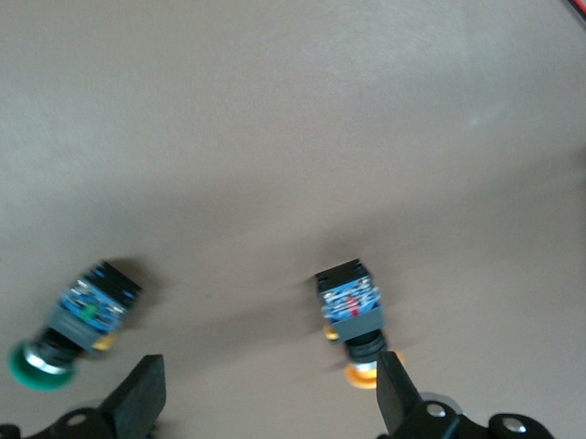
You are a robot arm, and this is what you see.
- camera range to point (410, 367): 27.0 centimeters
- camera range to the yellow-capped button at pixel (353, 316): 22.3 centimeters
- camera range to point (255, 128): 21.7 centimeters
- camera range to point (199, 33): 20.1 centimeters
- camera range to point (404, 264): 24.7 centimeters
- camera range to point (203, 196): 22.6 centimeters
